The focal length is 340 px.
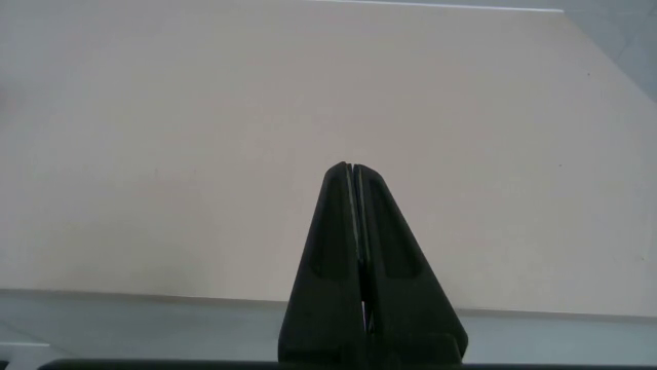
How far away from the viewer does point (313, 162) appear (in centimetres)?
34.8

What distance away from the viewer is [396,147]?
1.174 feet

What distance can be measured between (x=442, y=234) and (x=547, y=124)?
0.223 metres

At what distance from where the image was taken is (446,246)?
28.9cm

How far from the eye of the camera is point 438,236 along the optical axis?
11.59 inches

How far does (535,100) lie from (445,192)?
0.214 m

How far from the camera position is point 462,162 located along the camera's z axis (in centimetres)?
35.5

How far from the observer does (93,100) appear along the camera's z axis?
0.405 metres

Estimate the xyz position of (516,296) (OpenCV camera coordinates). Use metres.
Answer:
(0.143, 0.085, 0.253)

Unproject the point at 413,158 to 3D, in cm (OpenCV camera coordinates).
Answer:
(8.9, -2.7, 35.1)

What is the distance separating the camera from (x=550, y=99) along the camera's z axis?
429mm

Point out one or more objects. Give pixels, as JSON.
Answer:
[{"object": "bare beige countertop", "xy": [308, 113]}]

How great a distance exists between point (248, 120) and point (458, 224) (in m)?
0.243

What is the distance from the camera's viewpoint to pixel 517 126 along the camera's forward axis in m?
0.394
